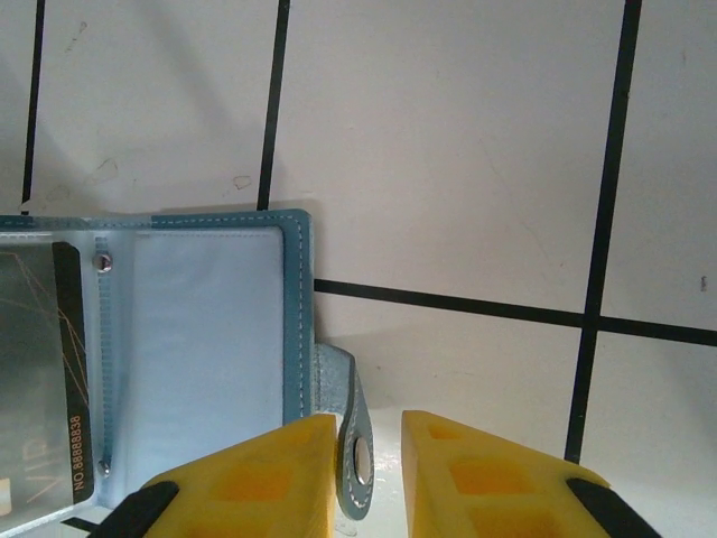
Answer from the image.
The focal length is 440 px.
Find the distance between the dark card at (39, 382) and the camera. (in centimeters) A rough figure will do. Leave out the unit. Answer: 14
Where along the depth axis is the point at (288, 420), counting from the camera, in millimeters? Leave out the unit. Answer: 131
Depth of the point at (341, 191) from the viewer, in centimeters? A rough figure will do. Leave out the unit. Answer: 14
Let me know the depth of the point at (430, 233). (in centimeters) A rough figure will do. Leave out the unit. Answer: 13
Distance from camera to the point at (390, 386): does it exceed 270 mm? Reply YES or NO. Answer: NO
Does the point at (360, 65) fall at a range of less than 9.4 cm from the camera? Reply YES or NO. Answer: NO
